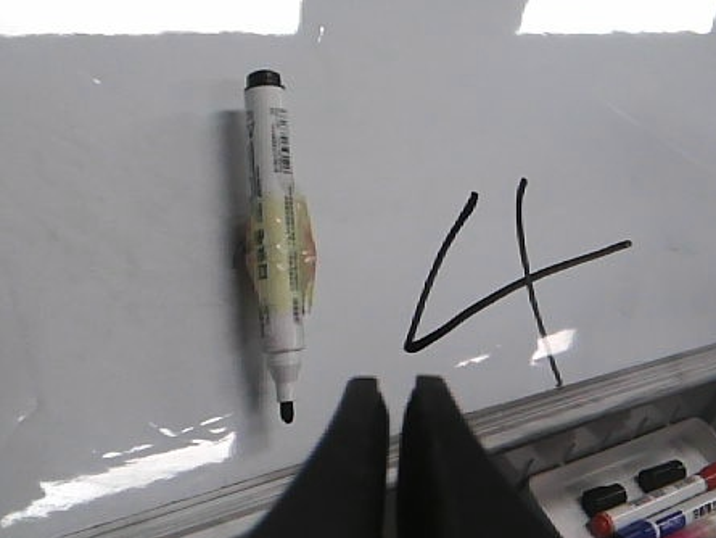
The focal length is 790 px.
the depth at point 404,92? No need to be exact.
~36 cm

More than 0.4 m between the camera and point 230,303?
no

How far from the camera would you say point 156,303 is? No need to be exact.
~29 cm

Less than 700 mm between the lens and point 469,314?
yes

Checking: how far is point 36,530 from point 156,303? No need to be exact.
~8 cm

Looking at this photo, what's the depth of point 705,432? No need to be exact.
~65 cm

